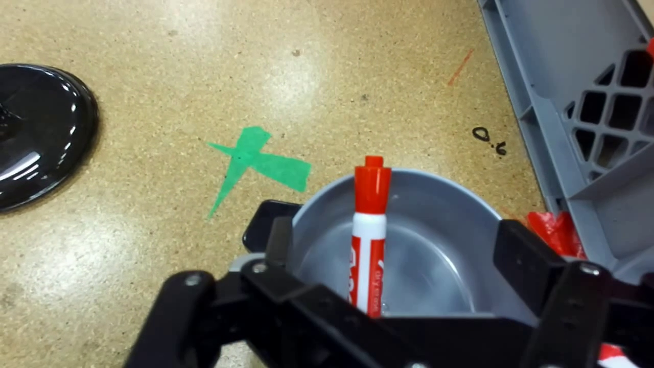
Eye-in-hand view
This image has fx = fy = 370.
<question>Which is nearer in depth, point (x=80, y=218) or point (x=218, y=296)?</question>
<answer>Point (x=218, y=296)</answer>
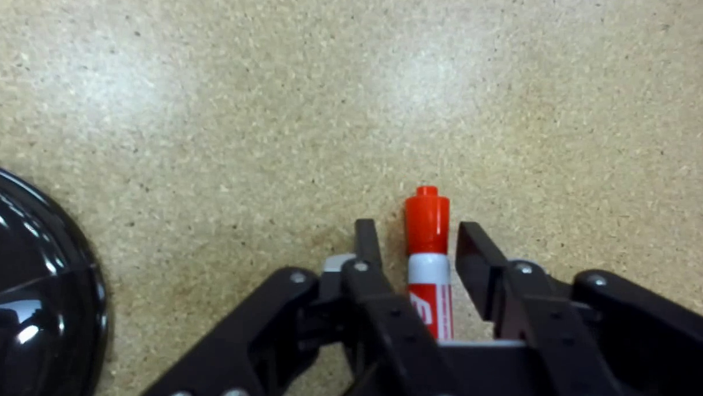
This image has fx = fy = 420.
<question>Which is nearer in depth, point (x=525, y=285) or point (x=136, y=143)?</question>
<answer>Point (x=525, y=285)</answer>
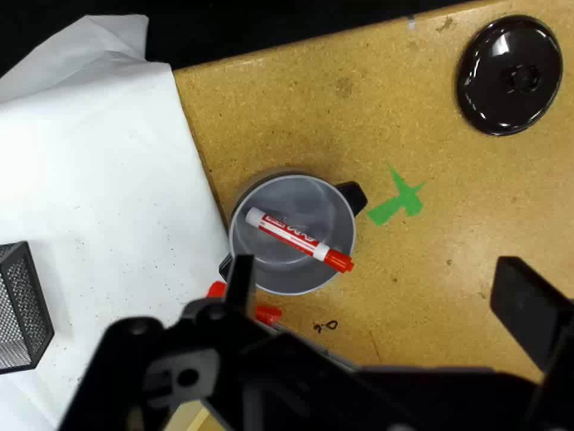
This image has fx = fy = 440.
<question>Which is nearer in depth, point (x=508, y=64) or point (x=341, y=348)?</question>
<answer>Point (x=508, y=64)</answer>
